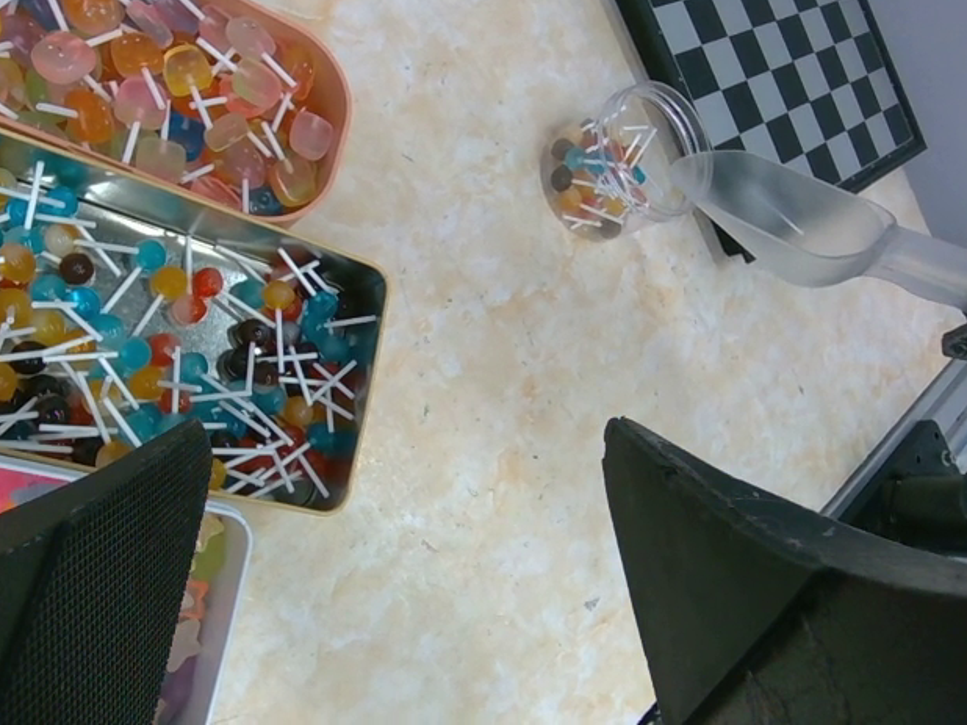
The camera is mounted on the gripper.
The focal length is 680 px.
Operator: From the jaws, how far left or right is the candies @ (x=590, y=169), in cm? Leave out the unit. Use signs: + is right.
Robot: 11.3
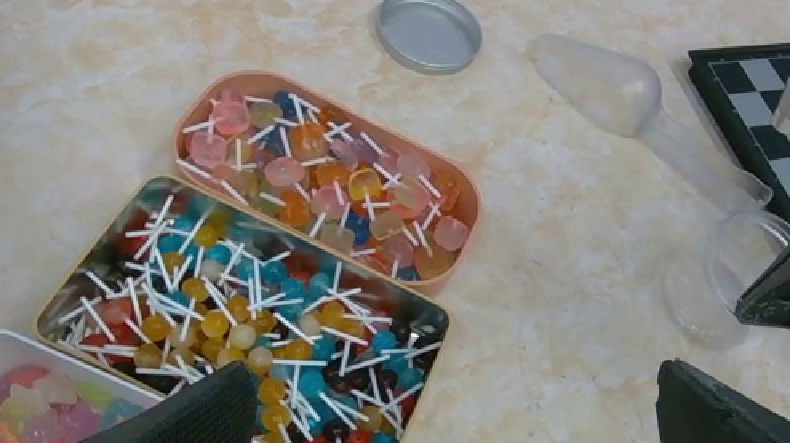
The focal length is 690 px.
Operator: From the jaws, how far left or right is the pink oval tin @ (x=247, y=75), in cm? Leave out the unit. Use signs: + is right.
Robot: -13.5
